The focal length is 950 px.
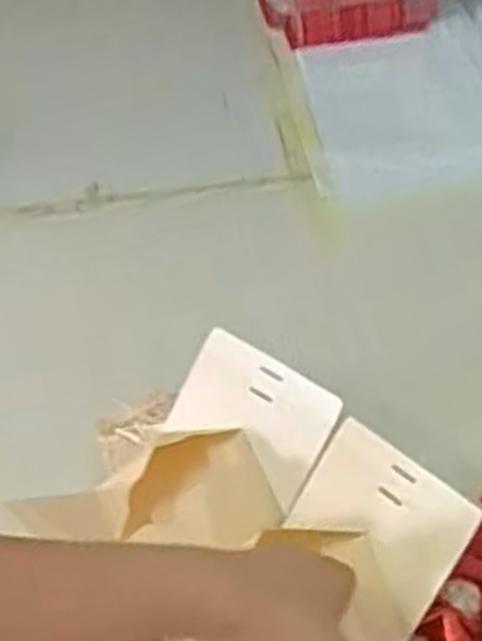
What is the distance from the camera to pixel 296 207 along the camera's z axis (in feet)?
3.226

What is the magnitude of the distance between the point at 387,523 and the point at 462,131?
1.847 feet

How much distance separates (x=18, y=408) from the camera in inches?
37.44

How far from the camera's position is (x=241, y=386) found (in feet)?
2.304

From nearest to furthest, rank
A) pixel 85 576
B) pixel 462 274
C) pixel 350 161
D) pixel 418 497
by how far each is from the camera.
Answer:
pixel 85 576 < pixel 418 497 < pixel 462 274 < pixel 350 161

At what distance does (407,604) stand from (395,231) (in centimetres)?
48.0

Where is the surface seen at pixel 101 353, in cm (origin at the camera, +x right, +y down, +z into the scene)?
(-13.5, 3.3, 92.7)

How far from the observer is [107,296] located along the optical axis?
3.100 ft

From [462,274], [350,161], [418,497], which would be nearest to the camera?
[418,497]

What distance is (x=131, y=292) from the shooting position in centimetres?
94.5

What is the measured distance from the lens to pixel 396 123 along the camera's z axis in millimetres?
1044

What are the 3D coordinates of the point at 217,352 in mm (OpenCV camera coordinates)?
(-17, 25, 714)

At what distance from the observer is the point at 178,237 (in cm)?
96.7

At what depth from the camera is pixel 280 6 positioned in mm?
1211

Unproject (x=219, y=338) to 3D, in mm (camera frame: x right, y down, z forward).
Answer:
(-16, 14, 715)

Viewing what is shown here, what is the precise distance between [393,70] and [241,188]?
0.267 metres

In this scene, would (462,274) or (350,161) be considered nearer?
(462,274)

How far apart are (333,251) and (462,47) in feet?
1.244

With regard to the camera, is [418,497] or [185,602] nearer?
[185,602]

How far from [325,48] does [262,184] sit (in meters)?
0.279

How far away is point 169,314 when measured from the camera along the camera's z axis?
0.935m

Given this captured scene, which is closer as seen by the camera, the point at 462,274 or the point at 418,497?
the point at 418,497

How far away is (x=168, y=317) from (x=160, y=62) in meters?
0.387
